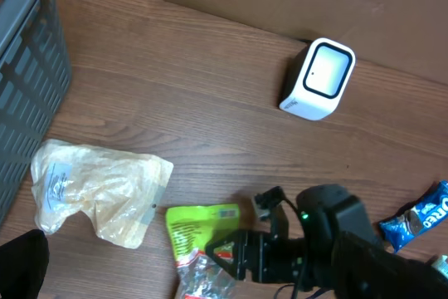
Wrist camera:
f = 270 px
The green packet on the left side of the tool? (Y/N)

N.

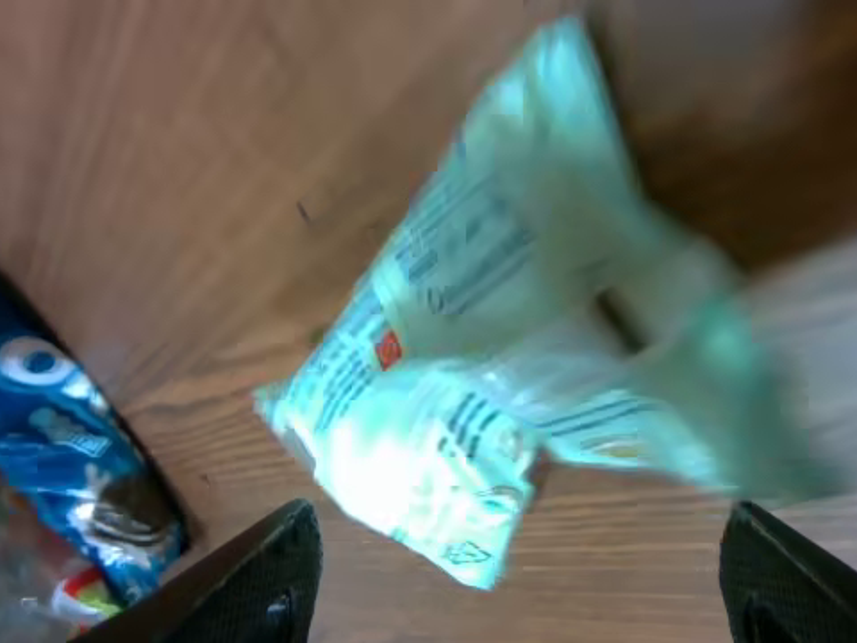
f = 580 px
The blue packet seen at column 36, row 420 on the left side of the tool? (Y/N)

Y.

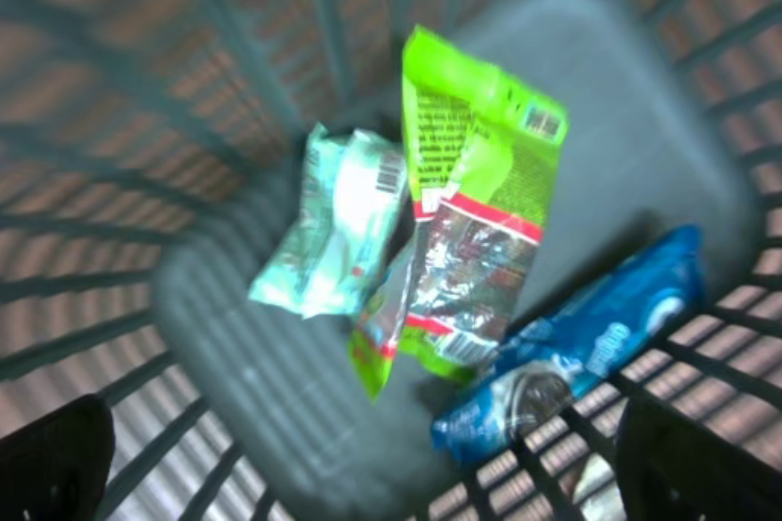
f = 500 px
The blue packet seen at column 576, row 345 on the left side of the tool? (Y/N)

N.

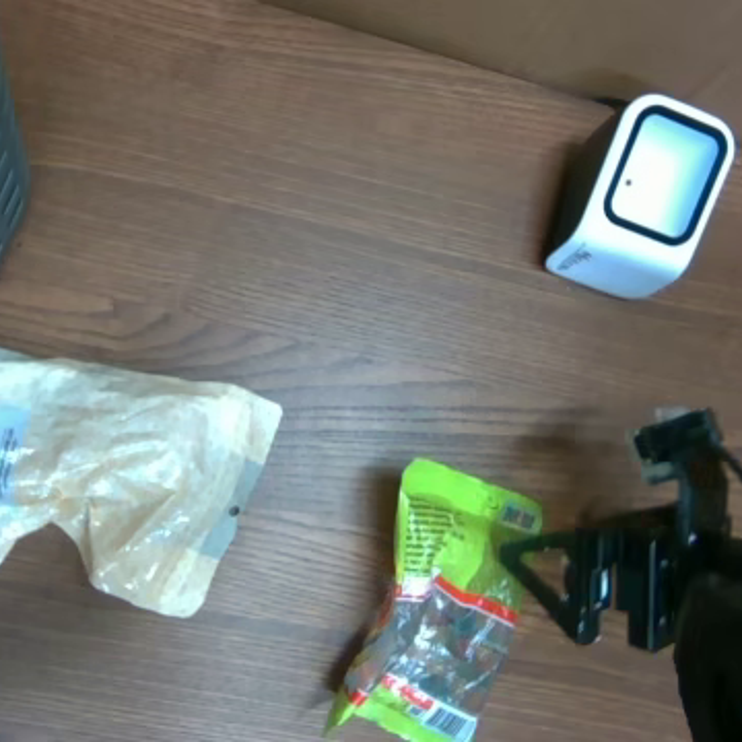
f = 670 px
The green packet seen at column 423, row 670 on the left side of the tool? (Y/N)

N.

